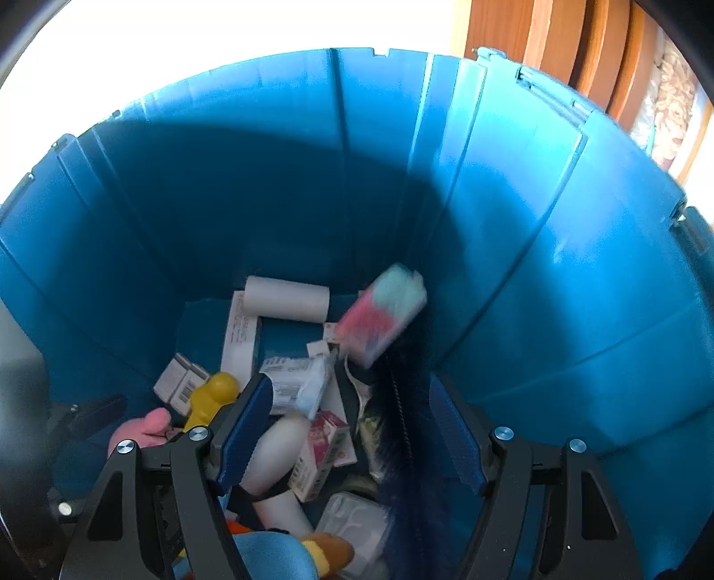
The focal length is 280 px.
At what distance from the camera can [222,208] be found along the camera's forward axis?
23.9 centimetres

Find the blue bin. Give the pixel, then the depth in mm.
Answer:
(557, 277), 93 mm

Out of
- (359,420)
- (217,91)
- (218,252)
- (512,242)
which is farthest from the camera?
(218,252)

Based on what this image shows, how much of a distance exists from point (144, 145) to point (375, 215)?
241 millimetres

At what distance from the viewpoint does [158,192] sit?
21.0 cm

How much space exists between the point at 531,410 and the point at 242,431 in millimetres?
128

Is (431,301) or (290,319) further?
(290,319)

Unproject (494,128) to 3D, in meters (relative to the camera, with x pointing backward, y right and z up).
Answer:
(-0.122, 0.084, 0.104)

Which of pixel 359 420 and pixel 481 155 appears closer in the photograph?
pixel 481 155

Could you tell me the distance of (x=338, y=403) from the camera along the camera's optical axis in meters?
0.23

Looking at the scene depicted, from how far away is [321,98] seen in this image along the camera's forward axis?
0.542 ft

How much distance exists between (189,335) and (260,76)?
11.86 inches

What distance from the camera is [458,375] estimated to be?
0.19 m

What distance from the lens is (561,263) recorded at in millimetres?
90

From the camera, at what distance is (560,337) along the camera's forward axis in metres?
0.09

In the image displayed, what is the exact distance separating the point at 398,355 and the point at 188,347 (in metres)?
0.26

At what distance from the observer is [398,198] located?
24.6 centimetres

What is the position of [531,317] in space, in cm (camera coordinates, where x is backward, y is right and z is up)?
(-11.2, 8.6, -0.6)
